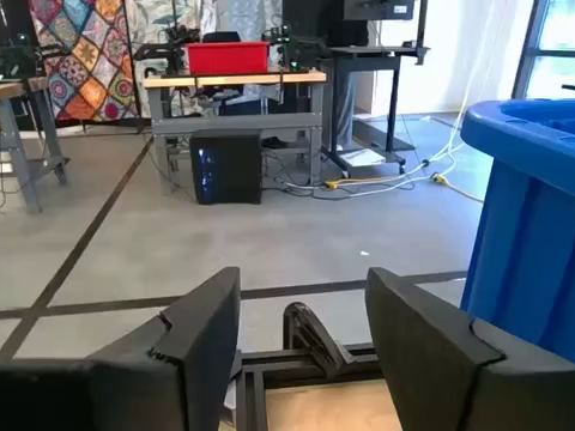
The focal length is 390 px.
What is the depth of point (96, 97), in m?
4.991
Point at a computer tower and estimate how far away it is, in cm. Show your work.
Pixel: (227, 162)
Edges: (225, 130), (227, 201)
Size in the image = √((227 − 225)² + (201 − 130)²) = 71 px
Real size ≈ 50.4 cm
Distance = focal length × real size / size in the image = 390 × 50.4 / 71 = 276.8 cm
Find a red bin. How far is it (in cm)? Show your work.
Pixel: (222, 58)
Edges: (188, 58), (267, 58)
Size in the image = 267 − 188 = 79 px
Real size ≈ 54.8 cm
Distance = focal length × real size / size in the image = 390 × 54.8 / 79 = 270.5 cm
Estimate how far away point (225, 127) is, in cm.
274.9
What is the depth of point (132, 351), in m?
0.061
